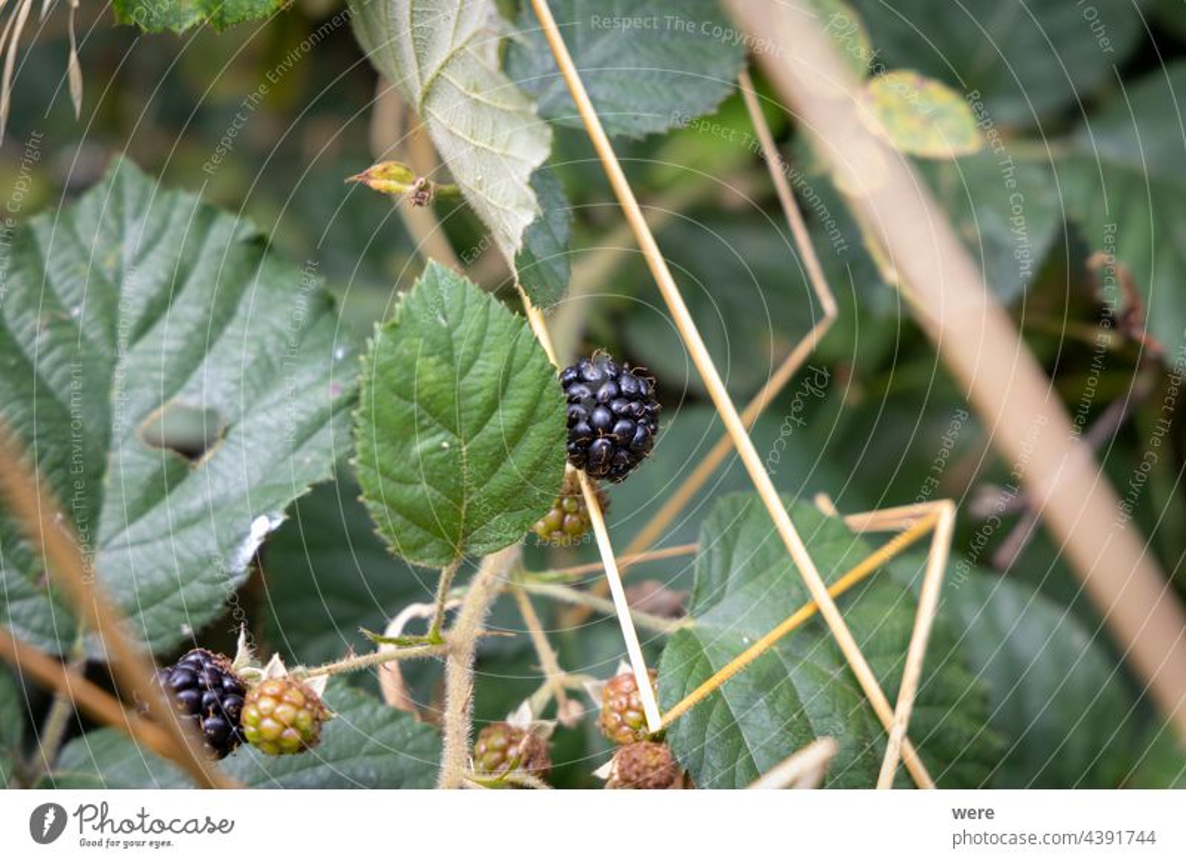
> Next: depth of the yellowing leaf near (x=919, y=116) minus depth of the ripe black blackberry near (x=610, y=416). (Unit: centimetres)
8.0 cm.
> Depth to the large green leaf near (x=328, y=764), please. (Unit: centimetres)
25.0 cm.
> Which one is closer up, the berry stalk near (x=464, y=662) or point (x=1088, y=322)?
The berry stalk near (x=464, y=662).
> Okay, point (x=807, y=528) versus point (x=1112, y=231): which one's closer to the camera?
Point (x=807, y=528).
> Looking at this photo, what's the depth of point (x=270, y=483) (centimetres)?
25.6 cm.
> Not the pixel distance, the real one: how far is the large green leaf near (x=328, y=764) from the ripe black blackberry near (x=610, y=416) (centimetres)?
7.1 cm.
